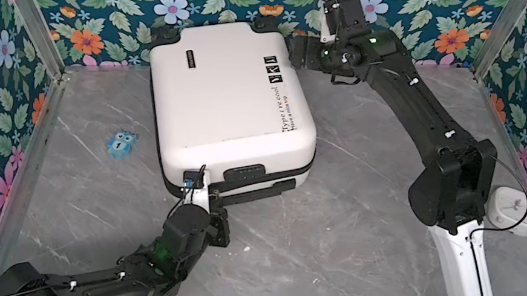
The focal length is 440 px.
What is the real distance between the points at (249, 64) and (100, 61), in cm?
52.2
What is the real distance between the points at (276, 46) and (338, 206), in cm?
37.5
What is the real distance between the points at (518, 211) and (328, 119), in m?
0.447
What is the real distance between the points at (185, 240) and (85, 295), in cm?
18.7
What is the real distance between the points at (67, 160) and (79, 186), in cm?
7.7
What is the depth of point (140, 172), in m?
1.022
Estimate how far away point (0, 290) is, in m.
0.461
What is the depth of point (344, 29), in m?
0.743
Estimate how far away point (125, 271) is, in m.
0.617
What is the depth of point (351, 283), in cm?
86.3
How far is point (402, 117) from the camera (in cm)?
65.5
